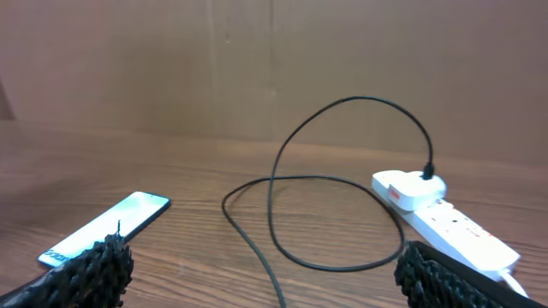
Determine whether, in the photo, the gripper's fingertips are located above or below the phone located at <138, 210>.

In the photo, the gripper's fingertips are below the phone located at <138, 210>.

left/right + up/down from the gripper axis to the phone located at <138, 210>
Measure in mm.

The in-plane displacement from the gripper axis to the phone located at <138, 210> amounts to 201 millimetres left and 178 millimetres down.

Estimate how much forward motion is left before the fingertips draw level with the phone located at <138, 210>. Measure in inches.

For the fingertips to be even with the phone located at <138, 210>, the arm must advance 10.5 inches.

